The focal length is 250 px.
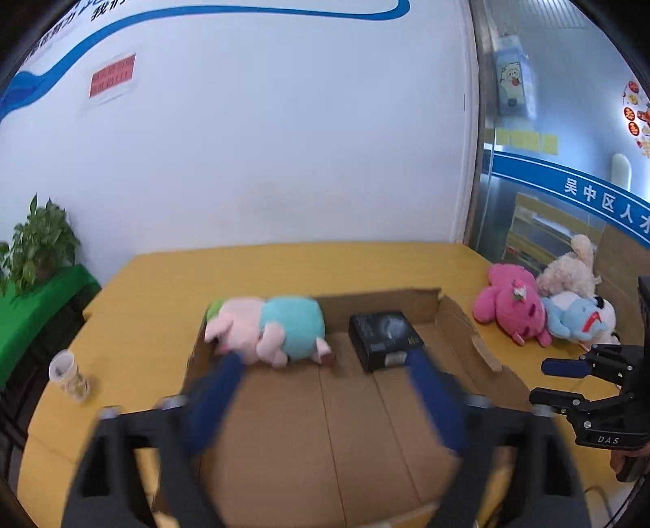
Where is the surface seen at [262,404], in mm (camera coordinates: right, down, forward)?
(-90, 176, 319)

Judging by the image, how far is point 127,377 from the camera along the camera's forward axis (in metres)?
0.32

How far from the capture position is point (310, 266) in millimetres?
727

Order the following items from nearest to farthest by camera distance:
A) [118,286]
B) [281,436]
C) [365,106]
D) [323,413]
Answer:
1. [281,436]
2. [323,413]
3. [118,286]
4. [365,106]

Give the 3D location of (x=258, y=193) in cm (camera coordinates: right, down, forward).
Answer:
(-22.3, -29.6, 78.5)

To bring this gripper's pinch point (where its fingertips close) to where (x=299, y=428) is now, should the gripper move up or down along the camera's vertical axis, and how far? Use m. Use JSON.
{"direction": "down", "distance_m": 0.160}

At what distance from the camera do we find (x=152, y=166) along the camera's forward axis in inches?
25.50

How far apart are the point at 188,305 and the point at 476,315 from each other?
678mm

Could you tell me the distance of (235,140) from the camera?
0.68 m

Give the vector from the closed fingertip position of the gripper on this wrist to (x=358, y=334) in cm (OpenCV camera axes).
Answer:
(5.4, 5.1, 27.3)

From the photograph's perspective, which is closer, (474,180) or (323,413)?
(323,413)

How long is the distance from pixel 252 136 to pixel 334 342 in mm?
677

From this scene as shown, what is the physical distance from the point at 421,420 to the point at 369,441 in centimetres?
8.4

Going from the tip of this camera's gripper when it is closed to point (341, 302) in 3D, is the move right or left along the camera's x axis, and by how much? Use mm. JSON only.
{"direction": "right", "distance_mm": 30}

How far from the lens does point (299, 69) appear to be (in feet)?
1.94

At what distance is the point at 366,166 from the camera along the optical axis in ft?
2.63

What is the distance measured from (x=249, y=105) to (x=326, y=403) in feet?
2.74

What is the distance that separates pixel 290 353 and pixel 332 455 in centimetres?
16.4

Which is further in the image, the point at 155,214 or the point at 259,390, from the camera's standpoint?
the point at 155,214

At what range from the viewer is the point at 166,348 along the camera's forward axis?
15.69 inches

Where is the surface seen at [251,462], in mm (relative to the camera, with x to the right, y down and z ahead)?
(-90, 222, 240)

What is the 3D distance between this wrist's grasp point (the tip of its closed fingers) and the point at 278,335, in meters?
0.22

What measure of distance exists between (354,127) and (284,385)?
789 millimetres

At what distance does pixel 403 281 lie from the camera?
2.196 feet

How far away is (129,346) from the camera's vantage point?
383 mm

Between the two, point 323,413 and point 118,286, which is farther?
point 118,286

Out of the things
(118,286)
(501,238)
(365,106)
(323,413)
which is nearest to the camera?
(323,413)
